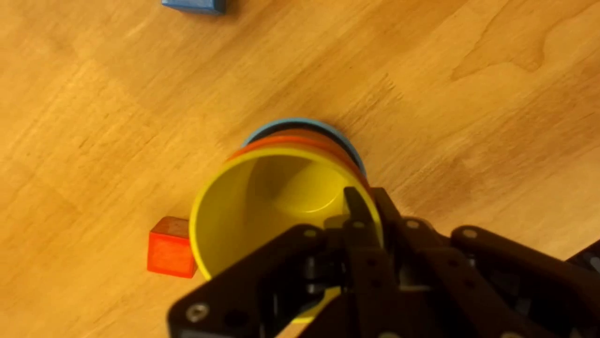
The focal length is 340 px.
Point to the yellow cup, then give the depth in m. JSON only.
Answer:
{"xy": [304, 188], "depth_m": 0.235}

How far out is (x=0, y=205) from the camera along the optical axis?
294mm

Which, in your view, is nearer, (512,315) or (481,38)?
(512,315)

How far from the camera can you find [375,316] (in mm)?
75

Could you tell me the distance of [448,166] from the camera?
0.896 feet

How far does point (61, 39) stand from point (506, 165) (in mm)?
350

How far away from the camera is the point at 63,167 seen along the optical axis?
0.927 ft

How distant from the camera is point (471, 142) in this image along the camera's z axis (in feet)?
0.87

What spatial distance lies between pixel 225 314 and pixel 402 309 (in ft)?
0.14

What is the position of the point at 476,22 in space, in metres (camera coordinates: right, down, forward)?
(0.123, -0.104, 0.241)

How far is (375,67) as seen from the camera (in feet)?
0.83

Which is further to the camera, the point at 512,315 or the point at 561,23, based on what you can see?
the point at 561,23

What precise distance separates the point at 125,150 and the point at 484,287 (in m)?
0.27

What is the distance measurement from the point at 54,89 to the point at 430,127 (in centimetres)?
28.9

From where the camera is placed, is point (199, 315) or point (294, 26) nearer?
point (199, 315)

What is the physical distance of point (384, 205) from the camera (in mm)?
148

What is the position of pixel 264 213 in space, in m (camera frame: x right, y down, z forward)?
(-0.025, 0.028, 0.225)

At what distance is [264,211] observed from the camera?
225 mm
